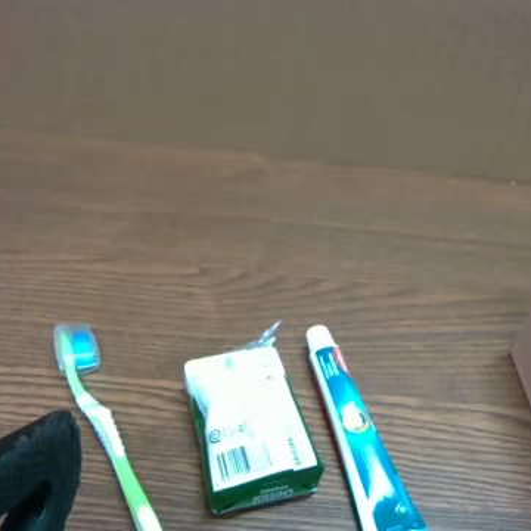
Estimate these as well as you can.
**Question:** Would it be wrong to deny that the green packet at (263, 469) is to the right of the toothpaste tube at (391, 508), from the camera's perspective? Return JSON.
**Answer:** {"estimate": "no"}

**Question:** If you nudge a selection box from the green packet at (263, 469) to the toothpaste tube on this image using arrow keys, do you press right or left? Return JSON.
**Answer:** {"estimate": "right"}

